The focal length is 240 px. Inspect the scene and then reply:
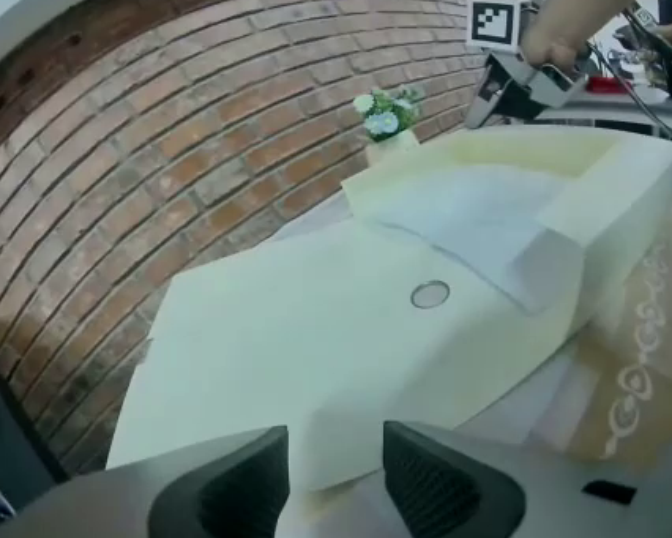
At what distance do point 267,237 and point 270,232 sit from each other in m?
0.013

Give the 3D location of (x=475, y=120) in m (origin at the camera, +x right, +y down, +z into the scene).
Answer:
(0.203, -0.227, 0.308)

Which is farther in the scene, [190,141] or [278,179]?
[278,179]

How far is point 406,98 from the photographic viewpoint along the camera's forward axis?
1.458ft

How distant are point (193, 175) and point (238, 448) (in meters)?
0.506

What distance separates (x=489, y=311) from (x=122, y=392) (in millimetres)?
695

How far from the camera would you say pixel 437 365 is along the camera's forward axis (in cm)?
12.8

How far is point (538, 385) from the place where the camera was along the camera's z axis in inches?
3.68

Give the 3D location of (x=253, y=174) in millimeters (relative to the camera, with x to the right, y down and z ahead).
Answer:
(-172, -204, 485)

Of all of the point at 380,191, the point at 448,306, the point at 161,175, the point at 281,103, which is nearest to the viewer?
the point at 448,306

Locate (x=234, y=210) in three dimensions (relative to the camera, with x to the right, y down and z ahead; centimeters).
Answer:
(-21.0, -12.7, 47.9)

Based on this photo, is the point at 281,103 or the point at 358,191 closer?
the point at 358,191

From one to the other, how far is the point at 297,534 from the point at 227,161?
1.830 ft

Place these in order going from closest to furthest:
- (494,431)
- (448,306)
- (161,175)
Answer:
(494,431), (448,306), (161,175)

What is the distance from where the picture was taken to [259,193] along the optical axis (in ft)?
1.636

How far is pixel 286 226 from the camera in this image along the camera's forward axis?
53.7cm

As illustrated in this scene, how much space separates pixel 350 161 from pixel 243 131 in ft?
0.858

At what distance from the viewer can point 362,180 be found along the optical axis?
0.343m

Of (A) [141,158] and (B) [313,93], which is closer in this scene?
(A) [141,158]

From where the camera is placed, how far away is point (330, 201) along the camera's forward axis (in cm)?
55.6

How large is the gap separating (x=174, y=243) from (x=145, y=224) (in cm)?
6.7

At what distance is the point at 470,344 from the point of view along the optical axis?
129 mm

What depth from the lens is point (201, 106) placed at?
1.327 ft
